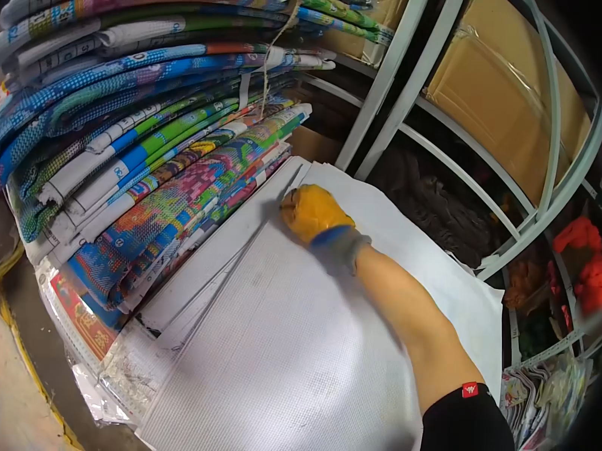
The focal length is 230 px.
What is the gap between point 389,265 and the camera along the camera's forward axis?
0.26 metres

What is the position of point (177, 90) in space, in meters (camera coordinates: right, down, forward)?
(-0.121, -0.141, 0.183)

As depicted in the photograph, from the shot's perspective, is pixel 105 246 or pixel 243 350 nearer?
pixel 105 246

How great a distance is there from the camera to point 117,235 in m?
0.17

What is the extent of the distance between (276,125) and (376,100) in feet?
0.75

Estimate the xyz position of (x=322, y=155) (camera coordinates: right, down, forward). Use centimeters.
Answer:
(5.5, -17.1, 54.9)

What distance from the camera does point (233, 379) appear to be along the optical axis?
0.623 feet

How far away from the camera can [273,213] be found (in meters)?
0.38

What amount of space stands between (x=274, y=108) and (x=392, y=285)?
1.161ft

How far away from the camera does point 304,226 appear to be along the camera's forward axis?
0.974ft

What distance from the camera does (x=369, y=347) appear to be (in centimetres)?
26.2

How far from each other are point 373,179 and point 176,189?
1.407 feet

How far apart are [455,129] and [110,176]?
626 millimetres

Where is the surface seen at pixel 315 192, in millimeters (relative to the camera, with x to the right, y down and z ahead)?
(20, -43, 303)

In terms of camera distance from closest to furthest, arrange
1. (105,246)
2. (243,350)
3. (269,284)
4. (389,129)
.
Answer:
(105,246), (243,350), (269,284), (389,129)

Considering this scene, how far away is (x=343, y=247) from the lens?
10.97 inches

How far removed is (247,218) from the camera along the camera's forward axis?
1.194 feet

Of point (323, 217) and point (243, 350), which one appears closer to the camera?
point (243, 350)

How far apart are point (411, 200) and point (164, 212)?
18.09 inches

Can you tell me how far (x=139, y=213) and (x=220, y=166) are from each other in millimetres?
112

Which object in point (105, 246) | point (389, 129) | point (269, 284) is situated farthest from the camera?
point (389, 129)

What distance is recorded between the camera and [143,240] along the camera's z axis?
0.18m

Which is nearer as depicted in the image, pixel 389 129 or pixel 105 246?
pixel 105 246
